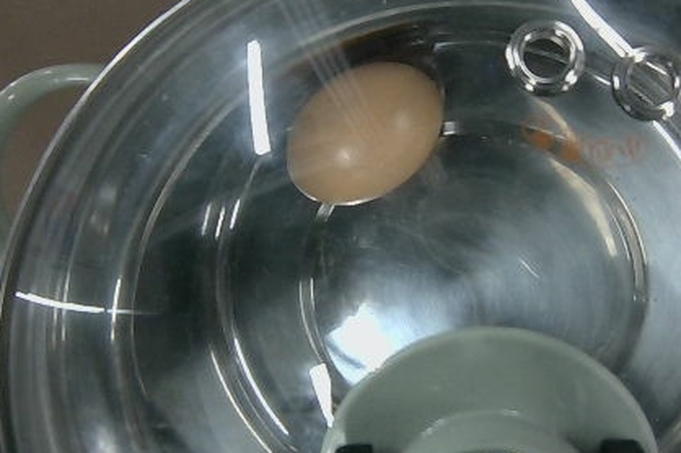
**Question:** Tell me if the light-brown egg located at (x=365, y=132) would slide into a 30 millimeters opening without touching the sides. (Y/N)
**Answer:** N

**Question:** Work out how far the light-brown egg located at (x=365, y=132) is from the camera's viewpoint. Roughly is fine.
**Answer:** Depth: 25 centimeters.

